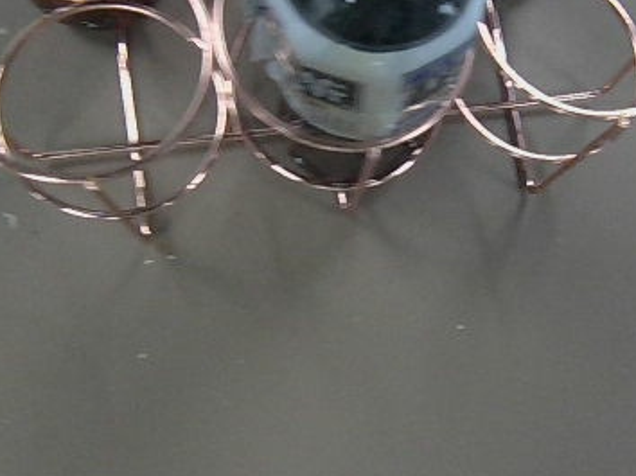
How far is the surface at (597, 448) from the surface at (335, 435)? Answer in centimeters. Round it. It comes to 12 cm.
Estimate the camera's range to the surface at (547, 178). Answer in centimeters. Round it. It's roughly 37 cm from the lens.
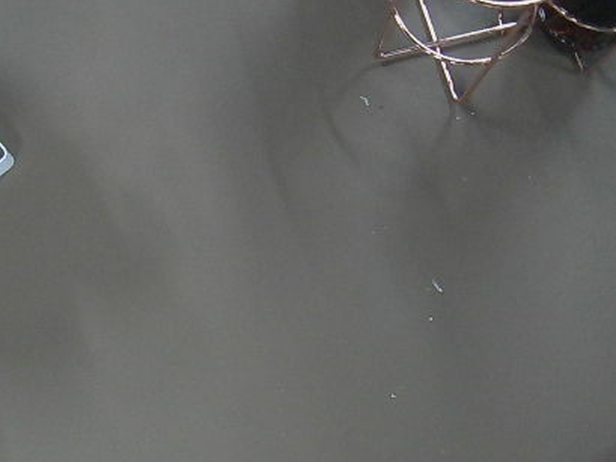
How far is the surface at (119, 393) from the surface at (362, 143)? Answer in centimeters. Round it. It comes to 22 cm.
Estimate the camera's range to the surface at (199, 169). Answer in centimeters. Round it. It's roughly 44 cm from the lens.
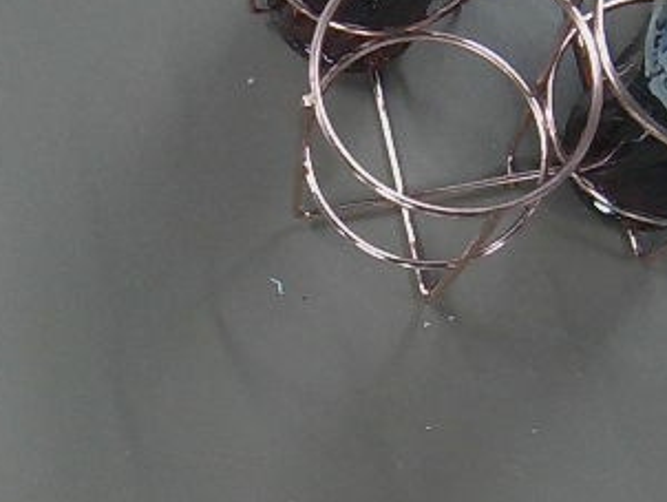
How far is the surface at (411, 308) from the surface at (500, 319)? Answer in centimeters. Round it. It comes to 4 cm.
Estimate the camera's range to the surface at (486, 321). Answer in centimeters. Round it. It's roughly 41 cm from the lens.
